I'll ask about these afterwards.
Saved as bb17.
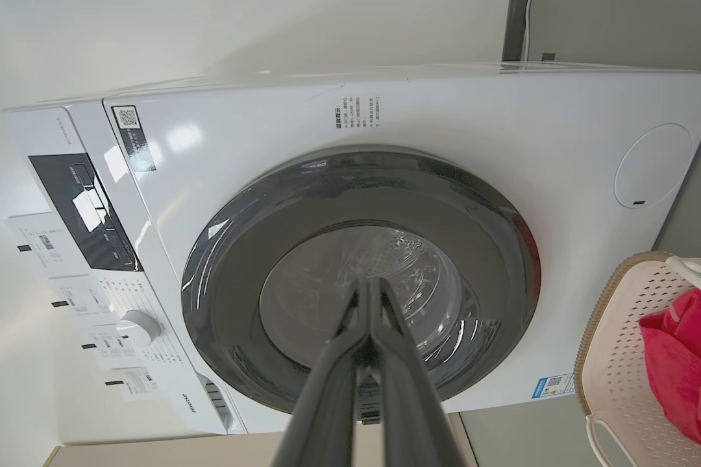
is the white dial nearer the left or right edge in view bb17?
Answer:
left
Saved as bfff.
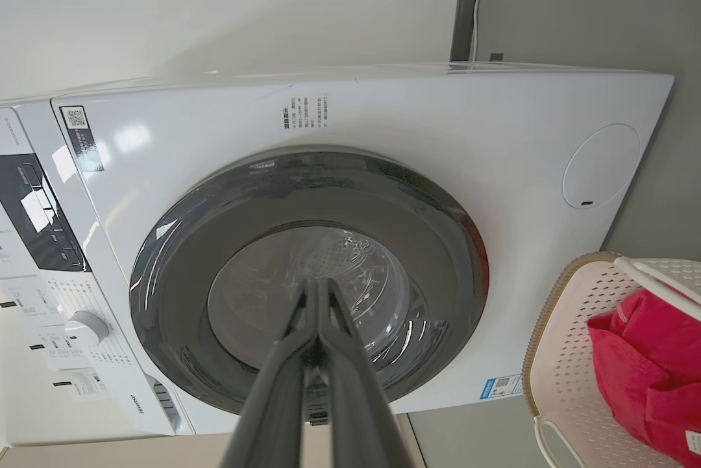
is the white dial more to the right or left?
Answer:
left
